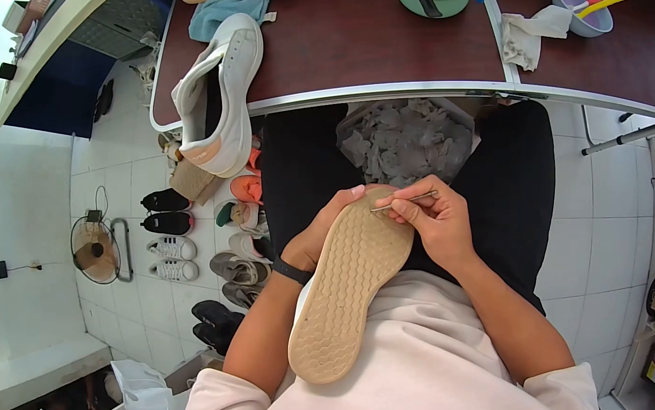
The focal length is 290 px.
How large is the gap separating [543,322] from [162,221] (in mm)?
1258

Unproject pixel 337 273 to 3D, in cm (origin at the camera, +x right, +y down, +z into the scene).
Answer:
(1.1, 7.6, 31.8)

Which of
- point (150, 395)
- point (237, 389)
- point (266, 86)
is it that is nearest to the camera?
point (237, 389)

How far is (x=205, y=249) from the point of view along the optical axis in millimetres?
1118

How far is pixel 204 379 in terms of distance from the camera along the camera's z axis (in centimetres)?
30.2

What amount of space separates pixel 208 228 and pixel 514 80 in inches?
44.20

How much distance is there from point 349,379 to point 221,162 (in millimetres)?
302

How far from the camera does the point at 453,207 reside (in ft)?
1.016

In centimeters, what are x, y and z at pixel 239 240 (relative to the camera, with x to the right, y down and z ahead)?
(-30.5, 12.1, 96.6)

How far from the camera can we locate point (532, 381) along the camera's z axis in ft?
0.799

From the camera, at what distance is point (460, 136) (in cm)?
65.5

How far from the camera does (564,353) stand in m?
0.242

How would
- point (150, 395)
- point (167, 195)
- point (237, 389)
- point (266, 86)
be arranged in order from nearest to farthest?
point (237, 389) → point (266, 86) → point (150, 395) → point (167, 195)

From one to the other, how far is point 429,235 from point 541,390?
250 millimetres

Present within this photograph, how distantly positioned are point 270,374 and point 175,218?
3.029 feet

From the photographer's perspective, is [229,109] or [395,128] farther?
[395,128]

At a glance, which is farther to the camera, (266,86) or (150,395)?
(150,395)

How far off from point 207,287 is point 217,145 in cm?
97.4

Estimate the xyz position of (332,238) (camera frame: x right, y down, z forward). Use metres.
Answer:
(0.006, 0.039, 0.331)

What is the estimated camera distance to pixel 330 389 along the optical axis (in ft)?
0.921

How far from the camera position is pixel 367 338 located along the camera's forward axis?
0.311 meters

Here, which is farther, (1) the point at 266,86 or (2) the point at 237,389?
(1) the point at 266,86

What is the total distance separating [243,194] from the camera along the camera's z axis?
3.263 feet
